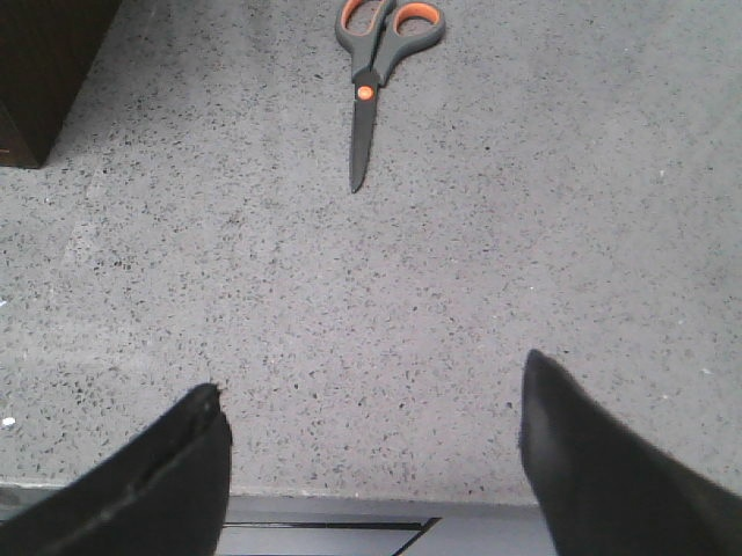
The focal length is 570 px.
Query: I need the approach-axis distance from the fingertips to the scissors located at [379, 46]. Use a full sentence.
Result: The fingertips would come level with the scissors located at [379, 46] after a forward move of 34.1 centimeters.
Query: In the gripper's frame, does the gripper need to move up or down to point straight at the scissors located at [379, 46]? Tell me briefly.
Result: You'd move up.
